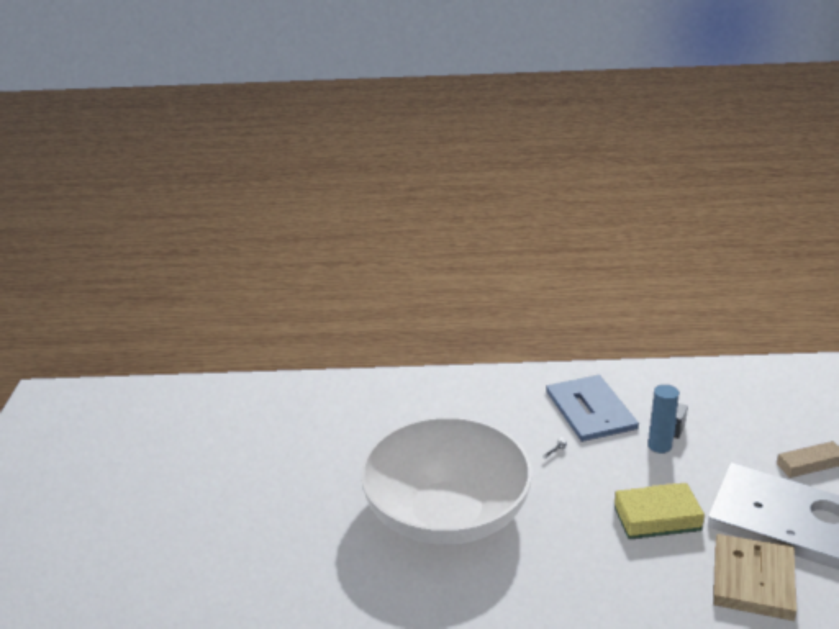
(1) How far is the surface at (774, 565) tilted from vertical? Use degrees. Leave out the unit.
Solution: 90
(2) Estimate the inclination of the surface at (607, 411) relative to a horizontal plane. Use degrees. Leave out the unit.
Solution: 0
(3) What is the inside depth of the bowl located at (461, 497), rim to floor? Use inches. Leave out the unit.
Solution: 2.2
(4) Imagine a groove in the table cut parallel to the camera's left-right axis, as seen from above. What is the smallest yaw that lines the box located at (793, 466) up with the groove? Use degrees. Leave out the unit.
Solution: 16
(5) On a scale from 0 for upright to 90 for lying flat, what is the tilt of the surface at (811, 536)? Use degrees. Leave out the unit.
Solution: 90
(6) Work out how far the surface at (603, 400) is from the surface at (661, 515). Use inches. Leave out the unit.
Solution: 9.1
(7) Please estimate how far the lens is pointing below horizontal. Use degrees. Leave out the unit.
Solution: 31
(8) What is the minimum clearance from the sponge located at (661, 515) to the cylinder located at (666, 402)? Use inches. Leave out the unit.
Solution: 3.1
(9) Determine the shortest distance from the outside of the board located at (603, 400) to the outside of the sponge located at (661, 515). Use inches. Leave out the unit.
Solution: 4.6
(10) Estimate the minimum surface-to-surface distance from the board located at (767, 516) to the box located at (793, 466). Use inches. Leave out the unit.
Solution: 0.9
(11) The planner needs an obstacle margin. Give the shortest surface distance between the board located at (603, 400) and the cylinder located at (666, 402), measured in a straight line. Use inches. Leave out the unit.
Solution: 0.9
